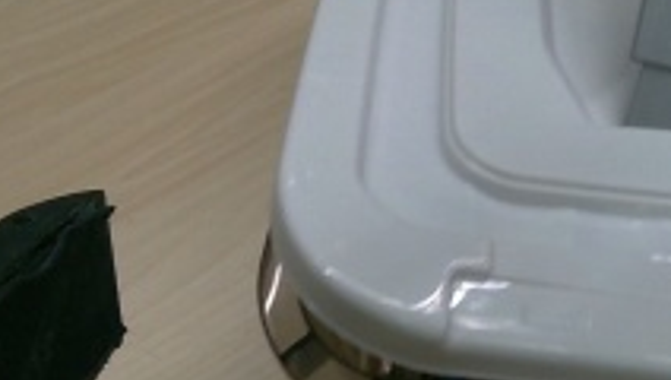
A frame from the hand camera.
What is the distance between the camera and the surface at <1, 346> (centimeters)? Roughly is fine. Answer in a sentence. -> The range from the camera to the surface at <1, 346> is 7 cm.
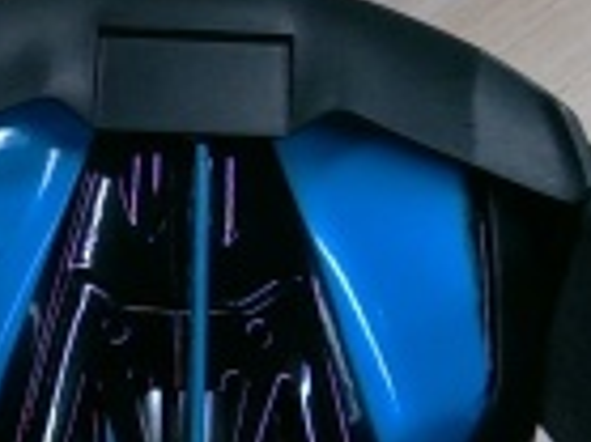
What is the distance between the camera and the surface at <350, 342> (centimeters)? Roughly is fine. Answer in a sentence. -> The range from the camera to the surface at <350, 342> is 8 cm.
